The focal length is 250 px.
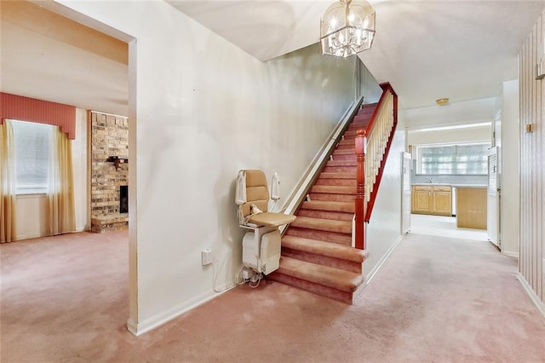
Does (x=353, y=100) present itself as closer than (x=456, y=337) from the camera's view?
No

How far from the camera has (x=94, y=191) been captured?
17.6ft

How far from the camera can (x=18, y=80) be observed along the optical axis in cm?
371

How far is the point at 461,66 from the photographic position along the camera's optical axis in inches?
126

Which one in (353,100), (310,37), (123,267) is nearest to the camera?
(310,37)

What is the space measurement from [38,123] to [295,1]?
5.27 m

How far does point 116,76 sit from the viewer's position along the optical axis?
3.61 m

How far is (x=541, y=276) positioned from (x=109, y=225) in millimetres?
6518

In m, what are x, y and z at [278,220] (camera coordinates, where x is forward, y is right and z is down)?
(2.41, 0.05, 0.37)

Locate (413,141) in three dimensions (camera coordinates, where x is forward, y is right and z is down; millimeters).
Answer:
(7945, 4466, -1255)

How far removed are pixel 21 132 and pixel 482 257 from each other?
25.9 feet

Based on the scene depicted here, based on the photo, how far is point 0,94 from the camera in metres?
4.21

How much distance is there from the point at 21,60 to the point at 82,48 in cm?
101

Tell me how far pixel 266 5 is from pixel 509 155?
420 cm

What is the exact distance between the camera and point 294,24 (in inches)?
89.7

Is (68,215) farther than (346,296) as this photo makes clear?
Yes

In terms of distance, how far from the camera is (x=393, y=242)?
4062mm

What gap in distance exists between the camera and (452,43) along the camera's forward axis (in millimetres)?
2646

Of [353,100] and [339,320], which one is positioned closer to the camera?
[339,320]

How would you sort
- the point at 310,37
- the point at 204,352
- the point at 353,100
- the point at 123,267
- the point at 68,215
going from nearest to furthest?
the point at 204,352 < the point at 310,37 < the point at 123,267 < the point at 68,215 < the point at 353,100

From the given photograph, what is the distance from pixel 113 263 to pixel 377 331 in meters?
3.24

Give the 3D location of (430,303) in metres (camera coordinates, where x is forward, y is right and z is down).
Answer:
(2.30, 1.45, 1.12)

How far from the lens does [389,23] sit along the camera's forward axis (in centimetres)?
233
